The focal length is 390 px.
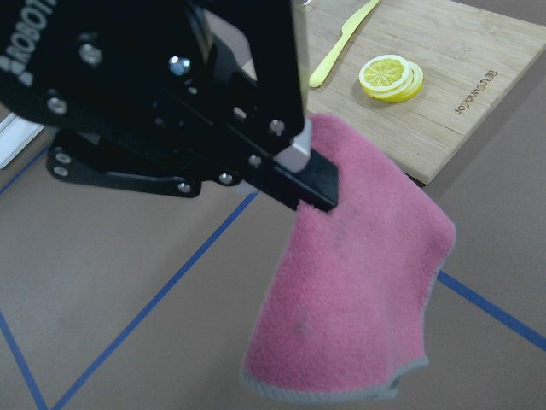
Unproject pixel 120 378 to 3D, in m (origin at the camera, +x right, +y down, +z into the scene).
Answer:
(-0.172, 0.196, 0.441)

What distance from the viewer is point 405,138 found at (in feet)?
1.47

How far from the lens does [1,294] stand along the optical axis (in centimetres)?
56.0

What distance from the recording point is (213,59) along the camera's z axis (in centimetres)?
11.8

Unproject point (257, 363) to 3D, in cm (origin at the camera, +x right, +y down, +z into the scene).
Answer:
(-0.6, 5.9, 14.6)

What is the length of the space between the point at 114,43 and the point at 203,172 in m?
0.05

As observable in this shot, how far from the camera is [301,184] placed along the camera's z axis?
0.15 m

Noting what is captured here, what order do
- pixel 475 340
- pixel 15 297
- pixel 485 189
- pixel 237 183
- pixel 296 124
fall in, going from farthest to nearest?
pixel 15 297, pixel 485 189, pixel 475 340, pixel 237 183, pixel 296 124

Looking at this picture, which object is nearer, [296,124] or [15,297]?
[296,124]

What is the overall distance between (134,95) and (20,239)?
599 mm

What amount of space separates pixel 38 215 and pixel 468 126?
613 mm

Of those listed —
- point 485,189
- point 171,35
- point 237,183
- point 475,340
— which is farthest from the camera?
point 485,189

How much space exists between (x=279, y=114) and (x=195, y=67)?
1.13 inches

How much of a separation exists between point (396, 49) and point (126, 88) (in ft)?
1.56

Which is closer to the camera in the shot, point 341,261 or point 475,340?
point 341,261

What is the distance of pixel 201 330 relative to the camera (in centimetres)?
43.6

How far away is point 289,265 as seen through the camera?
155 mm

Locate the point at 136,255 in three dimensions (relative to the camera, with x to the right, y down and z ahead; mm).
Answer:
(-179, 68, 513)

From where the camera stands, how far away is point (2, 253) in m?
0.60

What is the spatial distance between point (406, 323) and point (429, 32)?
1.475 feet

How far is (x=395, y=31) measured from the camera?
528 millimetres

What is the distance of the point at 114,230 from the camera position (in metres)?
0.55

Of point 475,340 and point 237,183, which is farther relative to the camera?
point 475,340
